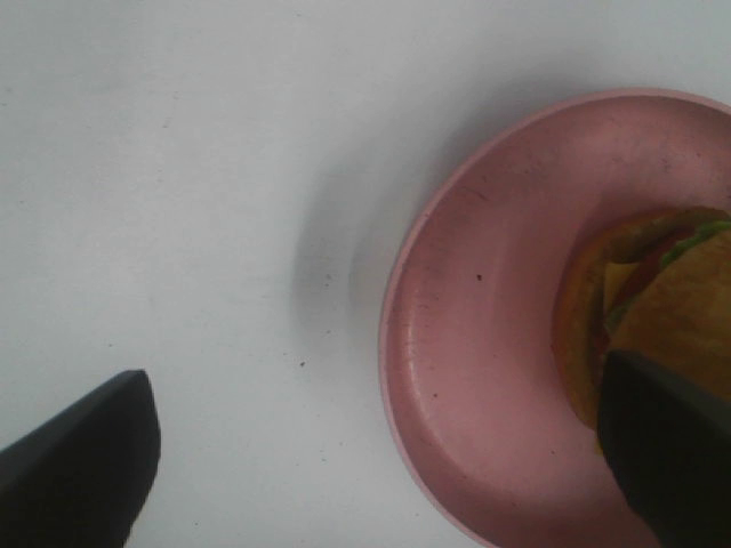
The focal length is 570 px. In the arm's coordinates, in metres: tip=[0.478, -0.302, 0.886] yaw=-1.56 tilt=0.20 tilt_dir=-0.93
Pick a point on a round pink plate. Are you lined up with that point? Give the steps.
Round pink plate: pixel (480, 378)
Where the gripper would land: (310, 252)
Offset right in the picture ≈ 0.075 m
Offset up in the picture ≈ -0.058 m
Picture right, in the arm's axes = (cos(yaw), sin(yaw)) = (cos(-1.56), sin(-1.56)) = (0.011, -1.000)
Picture up, in the arm's axes = (-sin(yaw), cos(yaw)) = (1.000, 0.011)
Move = offset right × picture right + offset up × picture up = 0.075 × (0.011, -1.000) + (-0.058) × (1.000, 0.011) = (-0.057, -0.076) m
Target = tip + move = (0.478, -0.302) + (-0.057, -0.076) = (0.421, -0.378) m
Distance to move = √((-0.057)² + (-0.076)²) = 0.095 m
Lined up (within 0.02 m)? 0.095 ≥ 0.02, so no
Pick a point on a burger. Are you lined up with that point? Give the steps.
Burger: pixel (674, 308)
Where the gripper would land: (310, 252)
Offset right in the picture ≈ 0.112 m
Offset up in the picture ≈ -0.002 m
Picture right, in the arm's axes = (cos(yaw), sin(yaw)) = (cos(-1.56), sin(-1.56)) = (0.011, -1.000)
Picture up, in the arm's axes = (-sin(yaw), cos(yaw)) = (1.000, 0.011)
Move = offset right × picture right + offset up × picture up = 0.112 × (0.011, -1.000) + (-0.002) × (1.000, 0.011) = (-0.001, -0.112) m
Target = tip + move = (0.478, -0.302) + (-0.001, -0.112) = (0.477, -0.414) m
Distance to move = √((-0.001)² + (-0.112)²) = 0.112 m
Lined up (within 0.02 m)? 0.112 ≥ 0.02, so no
